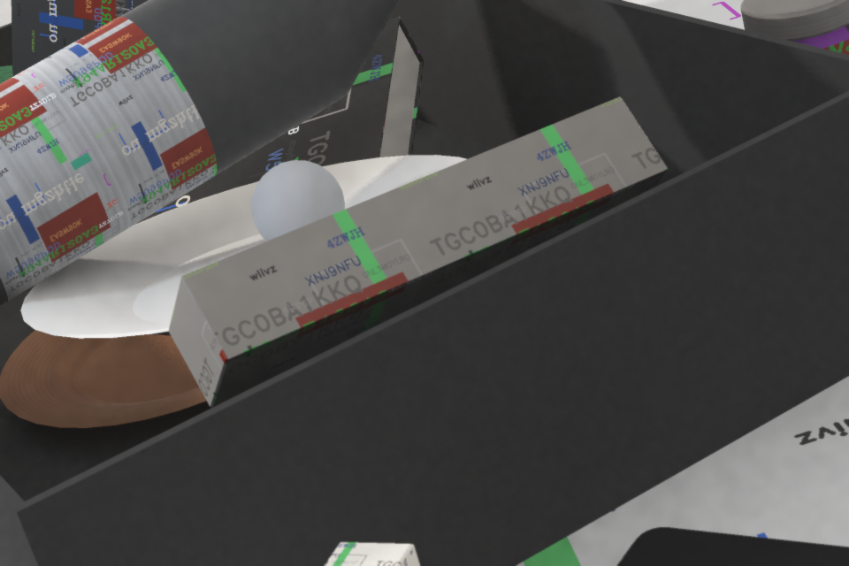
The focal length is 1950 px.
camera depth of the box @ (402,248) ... 74.5 cm
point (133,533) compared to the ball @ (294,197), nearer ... point (133,533)
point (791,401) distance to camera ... 81.6 cm
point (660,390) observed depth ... 77.9 cm
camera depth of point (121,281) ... 91.7 cm
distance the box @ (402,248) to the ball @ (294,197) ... 14.0 cm
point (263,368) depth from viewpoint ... 73.9 cm
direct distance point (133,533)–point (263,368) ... 9.2 cm
